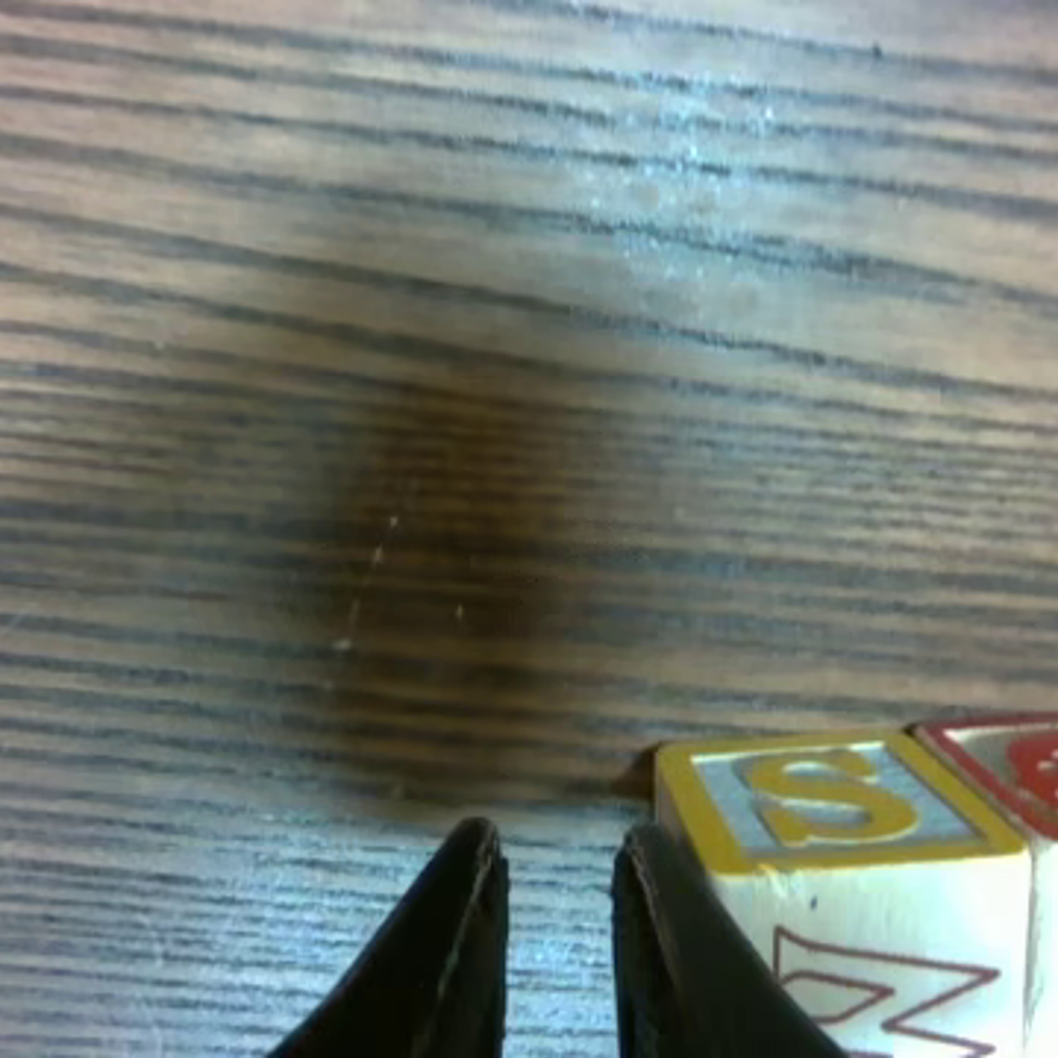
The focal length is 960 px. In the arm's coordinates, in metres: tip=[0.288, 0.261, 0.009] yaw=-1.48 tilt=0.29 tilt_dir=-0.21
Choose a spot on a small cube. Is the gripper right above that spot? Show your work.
Small cube: pixel (868, 865)
Going straight down, the gripper lands at: (543, 804)
Gap right in the picture ≈ 0.027 m
Gap up in the picture ≈ 0.008 m (measured in the arm's xy plane; from this camera angle, the point appears below the landing spot)
Picture right, in the arm's axes = (cos(yaw), sin(yaw)) = (cos(-1.48), sin(-1.48)) = (0.091, -0.996)
Picture up, in the arm's axes = (-sin(yaw), cos(yaw)) = (0.996, 0.091)
Move = gap right * picture right + gap up * picture up = 0.027 * (0.091, -0.996) + 0.008 * (0.996, 0.091) = (0.010, -0.026) m
New position = tip + move = (0.288, 0.261) + (0.010, -0.026) = (0.298, 0.235) m
Length of the move = sqrt(0.010^2 + (-0.026)^2) = 0.028 m
Lined up (within 0.02 m)? 0.028 >= 0.02, so no
